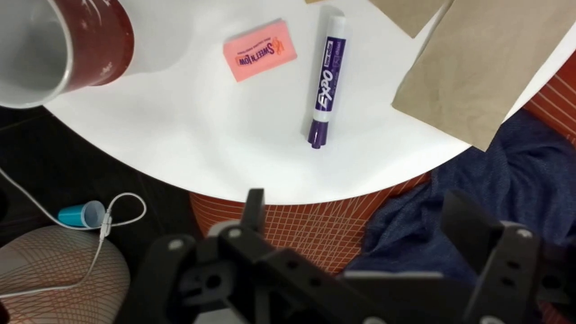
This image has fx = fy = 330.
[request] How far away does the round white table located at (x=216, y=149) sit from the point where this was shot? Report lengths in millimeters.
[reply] 337 millimeters.
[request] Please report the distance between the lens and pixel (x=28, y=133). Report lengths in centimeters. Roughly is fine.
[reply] 109 centimeters.
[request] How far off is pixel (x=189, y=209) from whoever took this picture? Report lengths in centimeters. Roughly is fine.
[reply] 123 centimeters.
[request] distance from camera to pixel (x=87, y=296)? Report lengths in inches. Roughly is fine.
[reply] 42 inches.
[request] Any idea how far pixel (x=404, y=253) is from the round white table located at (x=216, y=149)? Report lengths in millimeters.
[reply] 456 millimeters.
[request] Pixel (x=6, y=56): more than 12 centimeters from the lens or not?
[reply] Yes.
